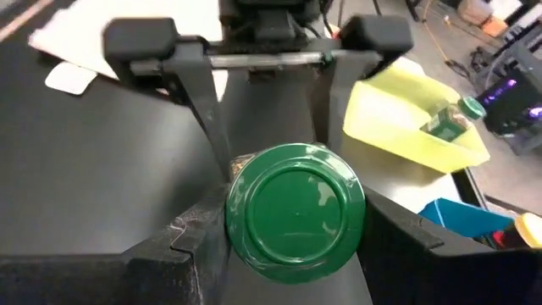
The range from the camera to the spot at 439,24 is 4.02 m.
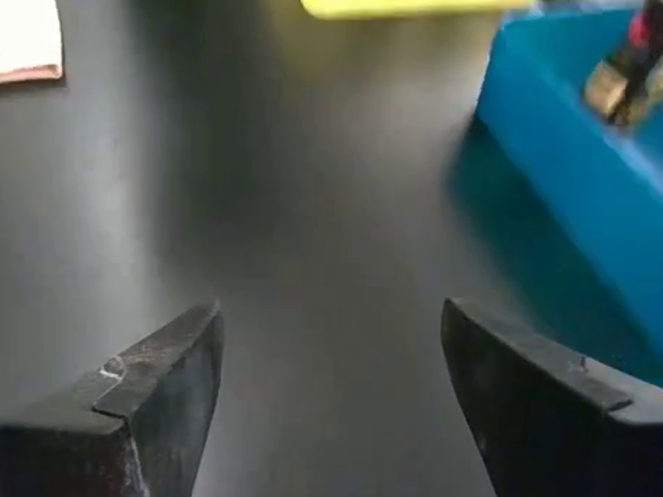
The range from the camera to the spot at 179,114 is 0.32 m.
